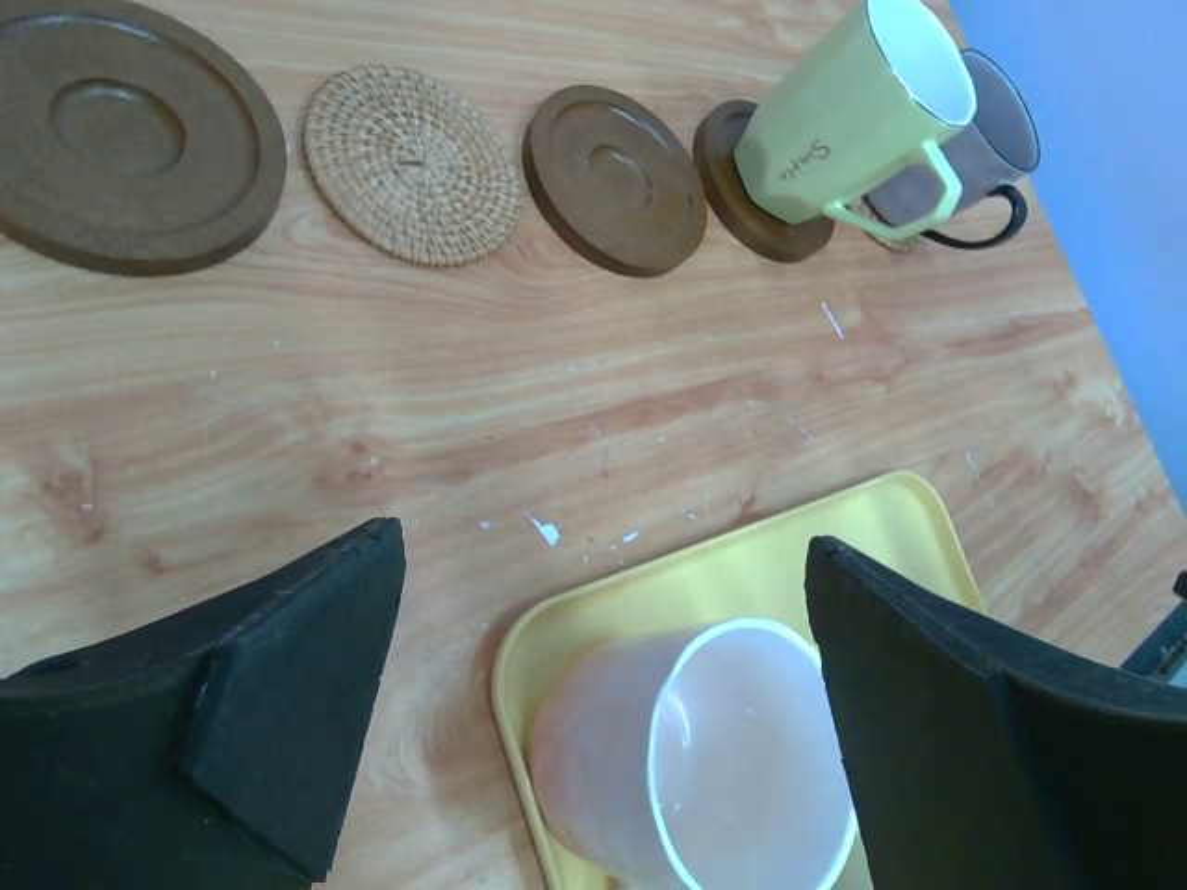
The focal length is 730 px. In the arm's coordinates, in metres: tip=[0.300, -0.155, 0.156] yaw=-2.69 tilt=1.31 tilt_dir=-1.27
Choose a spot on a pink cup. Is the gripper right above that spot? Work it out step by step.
Pink cup: pixel (696, 762)
Spot straight below the gripper: (406, 631)
Offset right in the picture ≈ 0.119 m
Offset up in the picture ≈ -0.042 m
Picture right, in the arm's axes = (cos(yaw), sin(yaw)) = (cos(-2.69), sin(-2.69)) = (-0.900, -0.436)
Picture up, in the arm's axes = (-sin(yaw), cos(yaw)) = (0.436, -0.900)
Move = offset right * picture right + offset up * picture up = 0.119 * (-0.900, -0.436) + (-0.042) * (0.436, -0.900) = (-0.125, -0.014) m
Goal = tip + move = (0.300, -0.155) + (-0.125, -0.014) = (0.175, -0.169) m
Length of the move = sqrt((-0.125)^2 + (-0.014)^2) = 0.126 m
Lined up (within 0.02 m)? 0.126 >= 0.02, so no
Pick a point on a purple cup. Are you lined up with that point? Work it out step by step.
Purple cup: pixel (974, 158)
Spot straight below the gripper: (406, 631)
Offset right in the picture ≈ 0.288 m
Offset up in the picture ≈ 0.306 m
Picture right, in the arm's axes = (cos(yaw), sin(yaw)) = (cos(-2.69), sin(-2.69)) = (-0.900, -0.436)
Picture up, in the arm's axes = (-sin(yaw), cos(yaw)) = (0.436, -0.900)
Move = offset right * picture right + offset up * picture up = 0.288 * (-0.900, -0.436) + 0.306 * (0.436, -0.900) = (-0.126, -0.401) m
Goal = tip + move = (0.300, -0.155) + (-0.126, -0.401) = (0.174, -0.556) m
Length of the move = sqrt((-0.126)^2 + (-0.401)^2) = 0.420 m
Lined up (within 0.02 m)? 0.420 >= 0.02, so no
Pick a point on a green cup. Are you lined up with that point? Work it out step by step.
Green cup: pixel (863, 112)
Spot straight below the gripper: (406, 631)
Offset right in the picture ≈ 0.163 m
Offset up in the picture ≈ 0.256 m
Picture right, in the arm's axes = (cos(yaw), sin(yaw)) = (cos(-2.69), sin(-2.69)) = (-0.900, -0.436)
Picture up, in the arm's axes = (-sin(yaw), cos(yaw)) = (0.436, -0.900)
Move = offset right * picture right + offset up * picture up = 0.163 * (-0.900, -0.436) + 0.256 * (0.436, -0.900) = (-0.035, -0.301) m
Goal = tip + move = (0.300, -0.155) + (-0.035, -0.301) = (0.265, -0.456) m
Length of the move = sqrt((-0.035)^2 + (-0.301)^2) = 0.303 m
Lined up (within 0.02 m)? 0.303 >= 0.02, so no
